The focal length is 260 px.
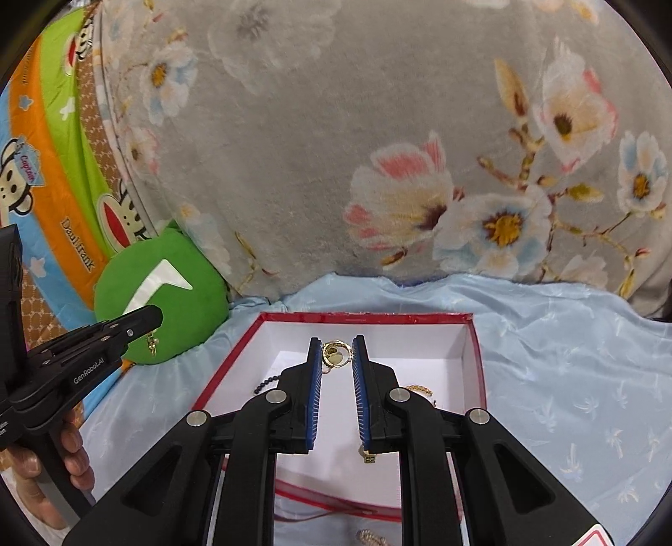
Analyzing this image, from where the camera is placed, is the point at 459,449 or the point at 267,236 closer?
the point at 459,449

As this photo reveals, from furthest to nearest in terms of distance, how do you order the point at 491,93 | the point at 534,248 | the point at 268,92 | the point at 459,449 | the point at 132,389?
the point at 132,389 → the point at 534,248 → the point at 268,92 → the point at 491,93 → the point at 459,449

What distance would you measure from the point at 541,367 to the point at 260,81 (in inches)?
23.04

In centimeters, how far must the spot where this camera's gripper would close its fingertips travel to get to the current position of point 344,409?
24.4

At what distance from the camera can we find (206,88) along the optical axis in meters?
0.29

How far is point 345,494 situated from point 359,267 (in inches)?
14.74

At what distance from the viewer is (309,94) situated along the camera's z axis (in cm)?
28.4

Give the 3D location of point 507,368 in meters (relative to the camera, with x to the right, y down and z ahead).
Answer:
(0.250, 0.126, 0.307)

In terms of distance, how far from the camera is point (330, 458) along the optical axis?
26.7 centimetres

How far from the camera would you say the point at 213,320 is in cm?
54.9

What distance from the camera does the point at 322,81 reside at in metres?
0.27

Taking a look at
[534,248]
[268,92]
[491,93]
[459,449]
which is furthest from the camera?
[534,248]

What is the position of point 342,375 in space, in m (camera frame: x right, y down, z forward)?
(0.008, 0.143, 0.383)

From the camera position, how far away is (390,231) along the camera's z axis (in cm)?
40.9

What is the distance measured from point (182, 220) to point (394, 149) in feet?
1.51

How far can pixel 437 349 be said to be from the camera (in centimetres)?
35.4

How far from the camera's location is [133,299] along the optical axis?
450mm

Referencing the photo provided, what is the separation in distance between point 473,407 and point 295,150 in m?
0.41

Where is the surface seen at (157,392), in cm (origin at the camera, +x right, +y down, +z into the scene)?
(-36.7, 22.4, 40.0)

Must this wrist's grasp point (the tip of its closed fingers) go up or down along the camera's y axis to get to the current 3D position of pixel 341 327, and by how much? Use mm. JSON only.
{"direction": "down", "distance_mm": 31}

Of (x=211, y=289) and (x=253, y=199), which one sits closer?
(x=253, y=199)

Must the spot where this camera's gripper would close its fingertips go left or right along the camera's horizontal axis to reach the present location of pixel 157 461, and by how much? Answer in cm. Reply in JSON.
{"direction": "left", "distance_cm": 4.9}

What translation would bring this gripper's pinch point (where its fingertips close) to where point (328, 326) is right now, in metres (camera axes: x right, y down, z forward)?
(-0.015, 0.029, 0.259)

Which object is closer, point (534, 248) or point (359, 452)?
point (359, 452)

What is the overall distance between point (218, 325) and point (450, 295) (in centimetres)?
49.8

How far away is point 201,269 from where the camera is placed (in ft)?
1.78

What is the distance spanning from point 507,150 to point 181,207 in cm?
59.9
